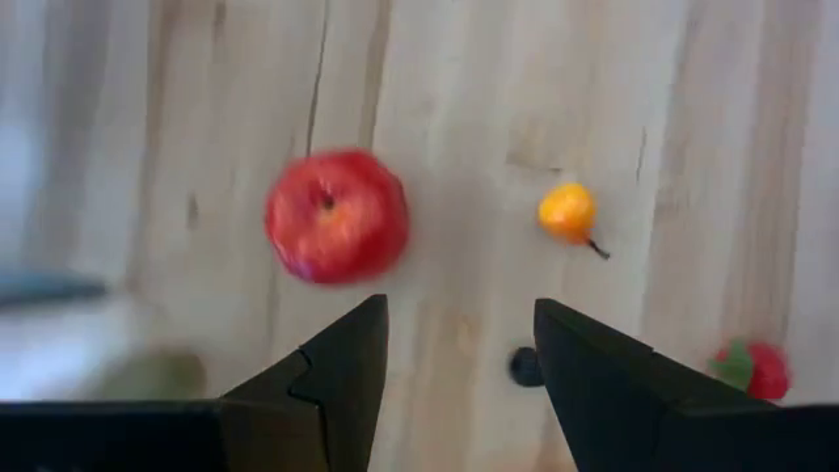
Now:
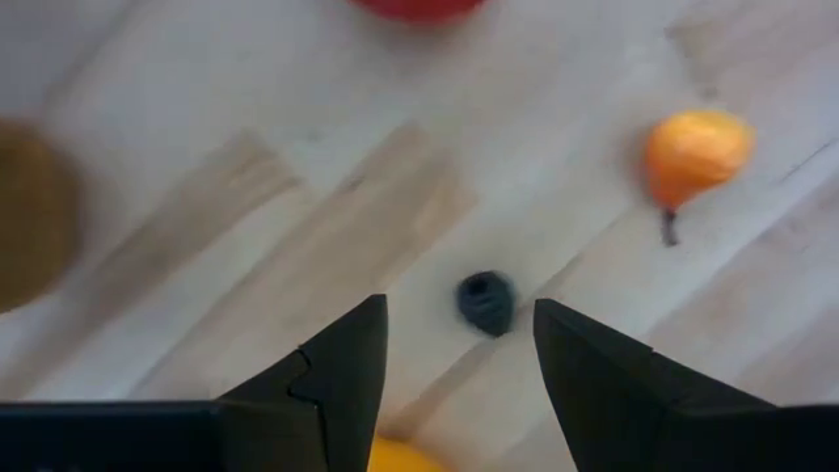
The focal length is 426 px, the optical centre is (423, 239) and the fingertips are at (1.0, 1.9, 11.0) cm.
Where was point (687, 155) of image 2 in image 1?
[561, 220]
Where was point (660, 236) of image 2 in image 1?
[598, 255]
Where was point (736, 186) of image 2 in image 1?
[616, 199]
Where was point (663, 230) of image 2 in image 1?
[596, 251]
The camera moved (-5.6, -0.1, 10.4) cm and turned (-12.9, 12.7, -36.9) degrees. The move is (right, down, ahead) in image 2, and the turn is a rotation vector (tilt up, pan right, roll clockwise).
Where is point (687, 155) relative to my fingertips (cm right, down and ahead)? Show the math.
Same point in image 1: (561, 220)
Lens distortion: small
Corrected for the turn = (561, 220) rotated by (12.9, -12.7, 36.9) degrees = (483, 187)
Parallax in x = 483 − 687 = -204 px
Pixels from centre = 483 − 423 = 60 px
Depth = (focal length × move right − pixels from centre × move ahead) ÷ parallax = (426 × (-5.6) − 60 × 10.4) ÷ (-204) = (-2385.6 − 624) ÷ (-204) = -3009.6 ÷ (-204) = 14.8 cm
Right of the camera ≈ 9.3 cm
Down from the camera ≈ -3.0 cm
Offset = (right, down, depth) − fingertips = (9.3, -3.0, 14.8) − (1.0, 1.9, 11.0) = (8.3, -4.9, 3.8) cm
Between the fingers? no
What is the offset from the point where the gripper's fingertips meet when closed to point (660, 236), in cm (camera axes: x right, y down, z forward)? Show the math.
Same point in image 1: (598, 255)
Lens distortion: small
Corrected for the turn = (598, 255) rotated by (12.9, -12.7, 36.9) degrees = (488, 234)
Parallax in x = 488 − 660 = -172 px
Pixels from centre = 488 − 423 = 65 px
Depth = (focal length × move right − pixels from centre × move ahead) ÷ parallax = (426 × (-5.6) − 65 × 10.4) ÷ (-172) = (-2385.6 − 676) ÷ (-172) = -3061.6 ÷ (-172) = 17.8 cm
Right of the camera = (x − centre x) × depth ÷ focal length = (660 − 423) × 17.8 ÷ 426 = 9.9 cm
Down from the camera = (y − centre y) × depth ÷ focal length = (236 − 239) × 17.8 ÷ 426 = -0.1 cm
Offset = (right, down, depth) − fingertips = (9.9, -0.1, 17.8) − (1.0, 1.9, 11.0) = (8.9, -2.0, 6.8) cm
Between the fingers? no
